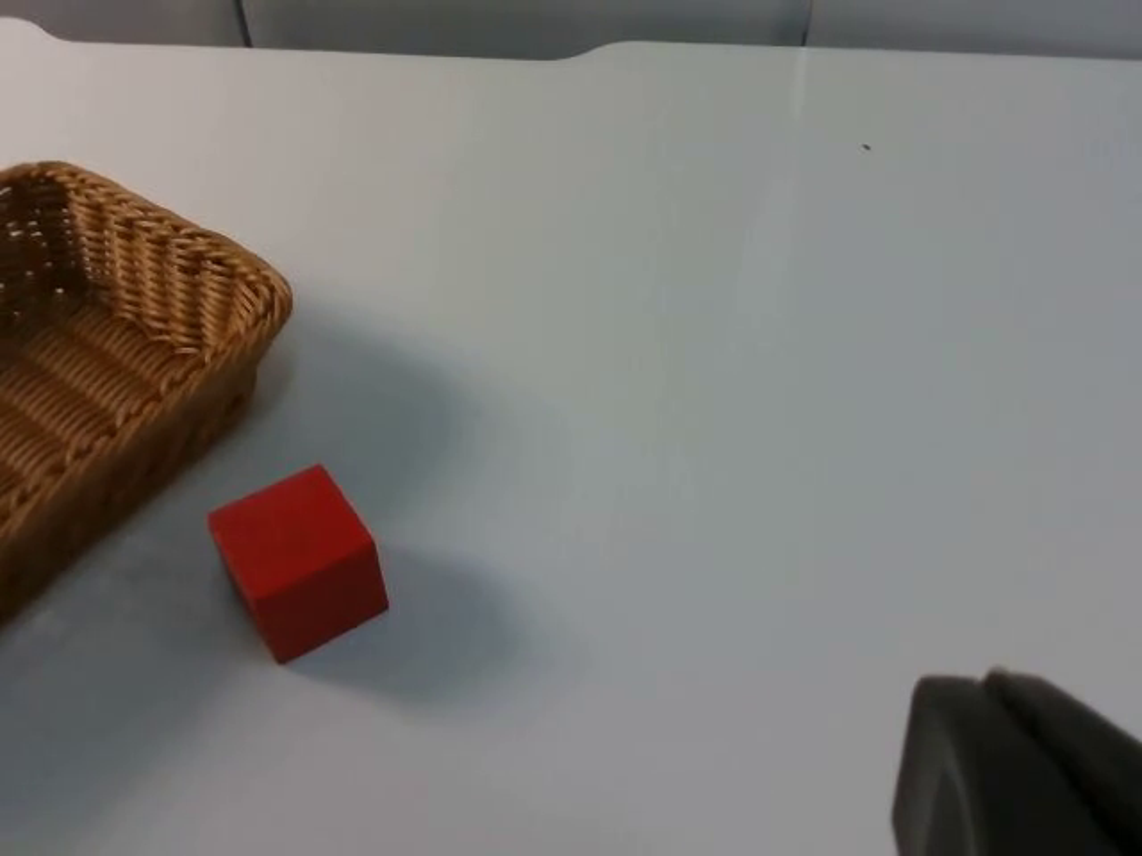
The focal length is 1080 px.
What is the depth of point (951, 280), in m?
0.59
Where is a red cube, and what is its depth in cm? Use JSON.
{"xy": [298, 551], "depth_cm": 41.4}
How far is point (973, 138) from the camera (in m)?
0.68
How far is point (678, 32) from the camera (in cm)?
77.5
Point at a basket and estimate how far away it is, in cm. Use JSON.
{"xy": [140, 320], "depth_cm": 56.5}
